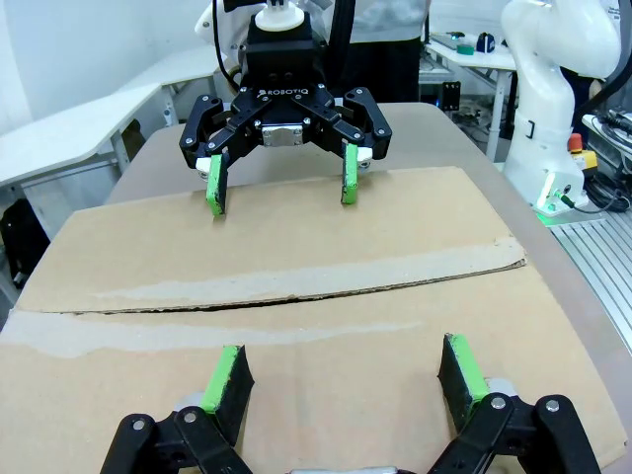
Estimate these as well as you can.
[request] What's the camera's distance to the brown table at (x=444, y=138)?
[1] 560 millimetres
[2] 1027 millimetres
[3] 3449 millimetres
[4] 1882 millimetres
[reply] [1] 560 millimetres
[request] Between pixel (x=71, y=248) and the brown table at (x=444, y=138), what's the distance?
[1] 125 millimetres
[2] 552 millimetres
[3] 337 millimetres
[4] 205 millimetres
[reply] [2] 552 millimetres
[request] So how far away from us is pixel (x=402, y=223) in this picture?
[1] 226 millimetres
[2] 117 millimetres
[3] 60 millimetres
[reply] [1] 226 millimetres
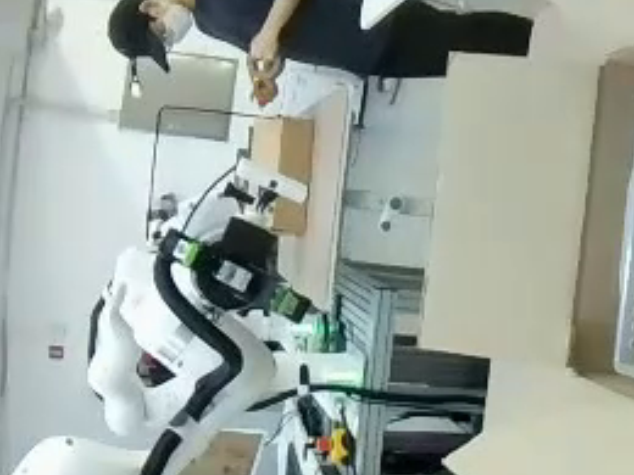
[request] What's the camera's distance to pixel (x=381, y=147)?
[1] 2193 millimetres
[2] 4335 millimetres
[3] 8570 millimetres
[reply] [2] 4335 millimetres
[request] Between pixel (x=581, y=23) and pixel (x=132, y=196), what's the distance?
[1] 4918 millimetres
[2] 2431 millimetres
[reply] [1] 4918 millimetres
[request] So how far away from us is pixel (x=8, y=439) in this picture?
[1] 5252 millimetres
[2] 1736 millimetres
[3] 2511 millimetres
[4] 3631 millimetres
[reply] [1] 5252 millimetres
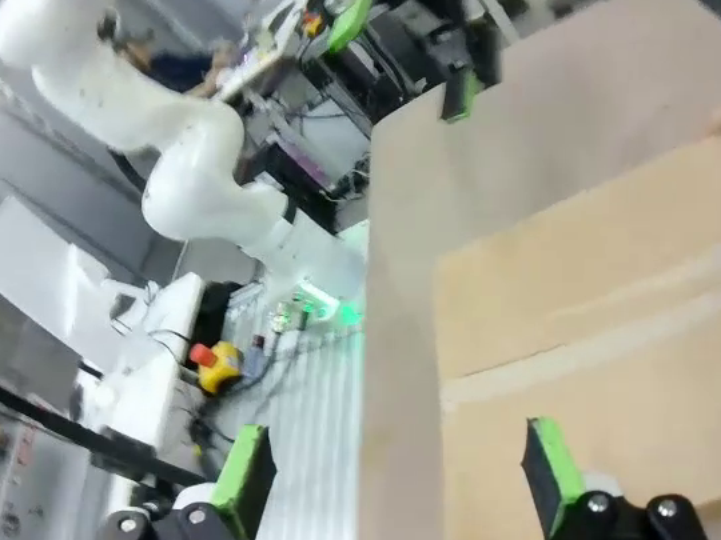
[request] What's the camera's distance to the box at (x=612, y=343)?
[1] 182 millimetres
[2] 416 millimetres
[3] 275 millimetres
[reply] [3] 275 millimetres
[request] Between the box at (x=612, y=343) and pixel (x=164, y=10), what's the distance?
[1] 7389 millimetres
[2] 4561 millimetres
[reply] [2] 4561 millimetres
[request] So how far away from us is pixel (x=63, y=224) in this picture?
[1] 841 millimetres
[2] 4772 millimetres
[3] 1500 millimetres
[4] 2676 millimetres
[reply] [4] 2676 millimetres
